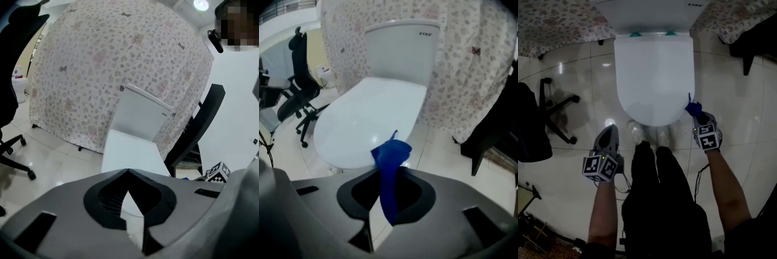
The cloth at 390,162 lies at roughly 8.8 cm from the camera.
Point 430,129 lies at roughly 73.6 cm from the camera.
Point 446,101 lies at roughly 50.4 cm from the camera.
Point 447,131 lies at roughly 69.3 cm from the camera.
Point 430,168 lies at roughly 54.6 cm from the camera.
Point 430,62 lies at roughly 24.1 cm from the camera.
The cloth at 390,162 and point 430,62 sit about 40.2 cm from each other.
